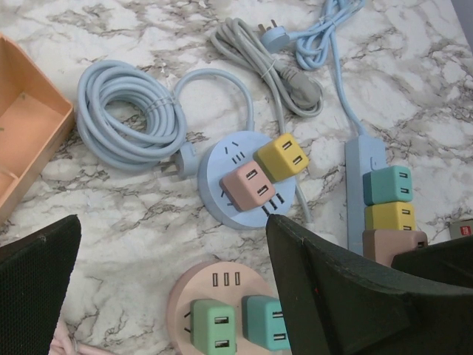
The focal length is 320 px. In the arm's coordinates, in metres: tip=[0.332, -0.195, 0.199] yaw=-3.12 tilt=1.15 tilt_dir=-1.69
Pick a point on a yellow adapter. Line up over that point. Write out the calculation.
Yellow adapter: pixel (281, 157)
Spot straight below the gripper: (122, 243)
Gap right in the image ≈ 0.140 m
Gap up in the image ≈ 0.082 m
Image right, in the arm's axes = (cos(yaw), sin(yaw)) = (cos(-3.12), sin(-3.12)) = (-1.000, -0.022)
Image up, in the arm's axes = (-sin(yaw), cos(yaw)) = (0.022, -1.000)
Move = gap right × image right + gap up × image up = 0.140 × (-1.000, -0.022) + 0.082 × (0.022, -1.000) = (-0.138, -0.085) m
Target = tip + move = (0.332, -0.195) + (-0.138, -0.085) = (0.194, -0.280) m
Distance to move = √((-0.138)² + (-0.085)²) = 0.162 m
Lined up before the move (within 0.02 m)? 0.162 ≥ 0.02, so no
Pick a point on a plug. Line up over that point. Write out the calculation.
Plug: pixel (213, 317)
Spot straight below the gripper: (122, 243)
Gap right in the image ≈ 0.066 m
Gap up in the image ≈ -0.061 m
Image right, in the arm's axes = (cos(yaw), sin(yaw)) = (cos(-3.12), sin(-3.12)) = (-1.000, -0.022)
Image up, in the arm's axes = (-sin(yaw), cos(yaw)) = (0.022, -1.000)
Move = gap right × image right + gap up × image up = 0.066 × (-1.000, -0.022) + (-0.061) × (0.022, -1.000) = (-0.067, 0.060) m
Target = tip + move = (0.332, -0.195) + (-0.067, 0.060) = (0.265, -0.135) m
Distance to move = √((-0.067)² + 0.060²) = 0.090 m
Lined up before the move (within 0.02 m)? 0.090 ≥ 0.02, so no
